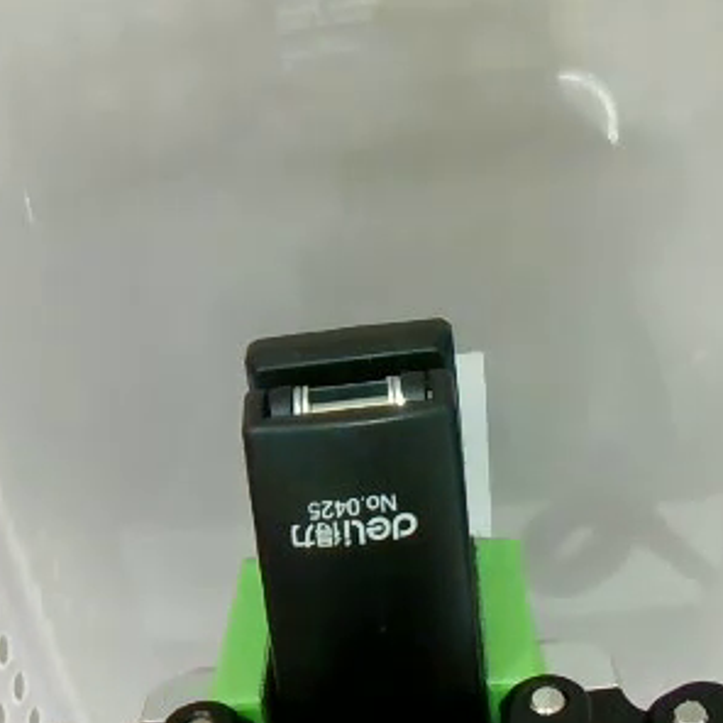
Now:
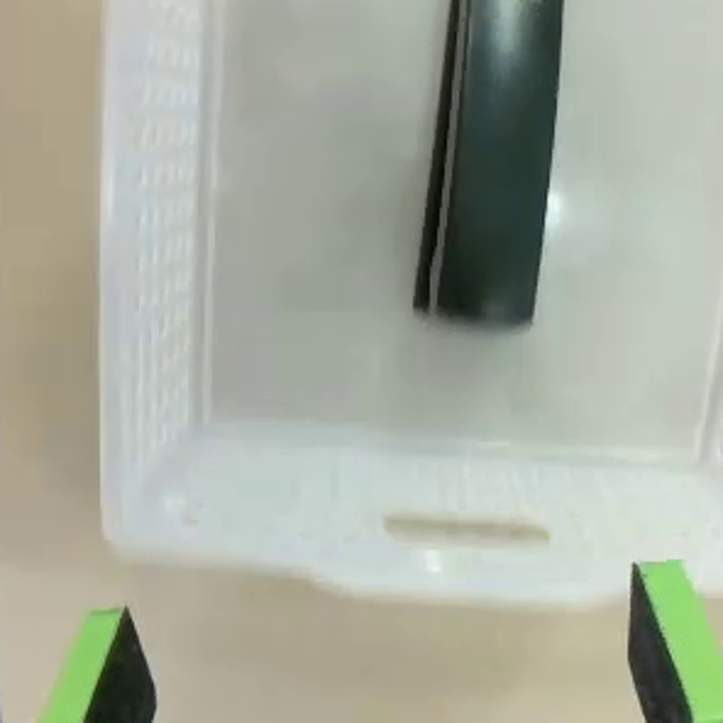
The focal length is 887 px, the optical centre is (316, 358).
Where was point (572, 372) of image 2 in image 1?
out of view
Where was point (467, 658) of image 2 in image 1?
out of view
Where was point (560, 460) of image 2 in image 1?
out of view
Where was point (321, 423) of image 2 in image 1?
out of view
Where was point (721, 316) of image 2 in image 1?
out of view
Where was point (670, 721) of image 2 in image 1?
on the gripper
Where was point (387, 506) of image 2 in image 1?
out of view
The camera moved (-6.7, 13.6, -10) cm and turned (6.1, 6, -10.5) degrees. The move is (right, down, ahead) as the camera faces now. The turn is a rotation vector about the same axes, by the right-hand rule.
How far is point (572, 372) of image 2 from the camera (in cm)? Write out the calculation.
Same point in image 1: out of view, so can't triangulate
Estimated depth ~ 30.2 cm
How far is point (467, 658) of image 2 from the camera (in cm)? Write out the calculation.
Same point in image 1: out of view, so can't triangulate
Estimated depth ~ 33.8 cm
